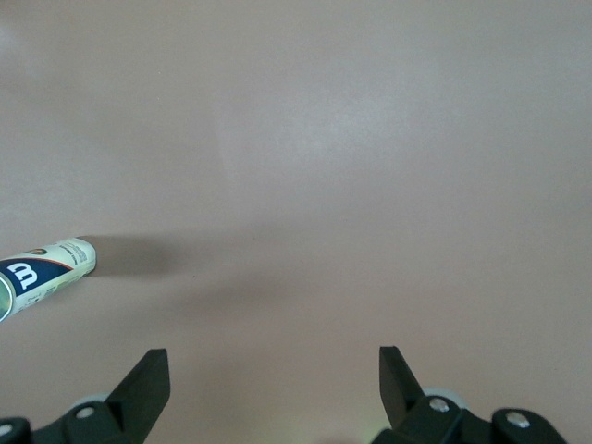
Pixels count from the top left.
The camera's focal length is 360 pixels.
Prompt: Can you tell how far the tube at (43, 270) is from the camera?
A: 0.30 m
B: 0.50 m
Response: B

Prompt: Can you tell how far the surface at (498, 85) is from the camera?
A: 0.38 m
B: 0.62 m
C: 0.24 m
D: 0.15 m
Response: B

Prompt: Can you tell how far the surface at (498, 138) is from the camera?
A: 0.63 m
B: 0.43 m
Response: A

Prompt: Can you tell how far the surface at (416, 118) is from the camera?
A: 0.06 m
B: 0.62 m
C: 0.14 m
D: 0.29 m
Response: B

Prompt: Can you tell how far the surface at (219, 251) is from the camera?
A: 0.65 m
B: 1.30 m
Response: A

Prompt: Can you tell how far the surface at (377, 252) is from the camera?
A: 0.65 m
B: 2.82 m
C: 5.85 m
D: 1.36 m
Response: A

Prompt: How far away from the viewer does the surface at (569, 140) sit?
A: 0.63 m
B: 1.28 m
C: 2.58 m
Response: A

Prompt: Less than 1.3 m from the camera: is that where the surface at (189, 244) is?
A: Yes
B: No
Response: A

